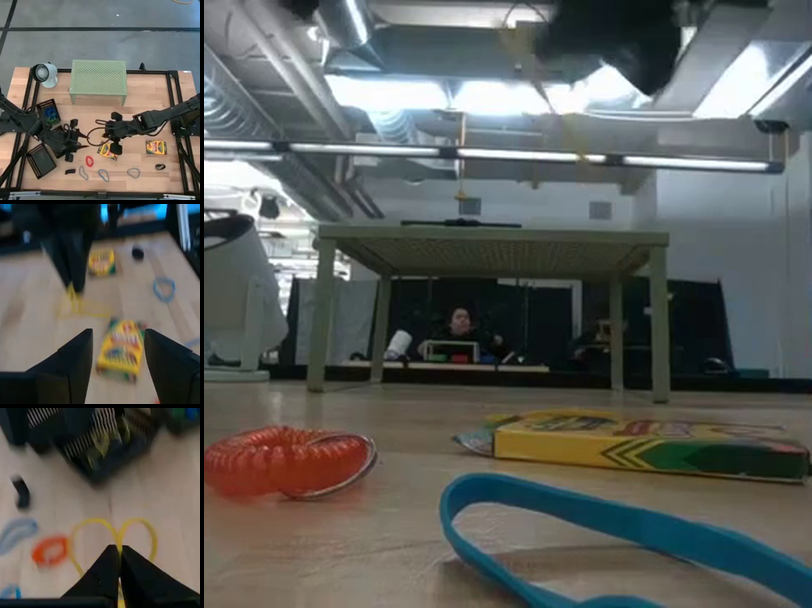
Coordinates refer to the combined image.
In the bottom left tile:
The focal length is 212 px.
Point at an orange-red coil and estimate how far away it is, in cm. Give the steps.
Pixel: (49, 549)
Opposite edges: (32, 551), (67, 551)
Size in pixels = 67 - 32 = 35 px
True size: about 5.1 cm
Distance from the camera = focal length * true size / size in pixels = 212 * 5.1 / 35 = 30.9 cm
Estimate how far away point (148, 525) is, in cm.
31.3
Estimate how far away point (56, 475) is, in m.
0.37
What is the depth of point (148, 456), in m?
0.37
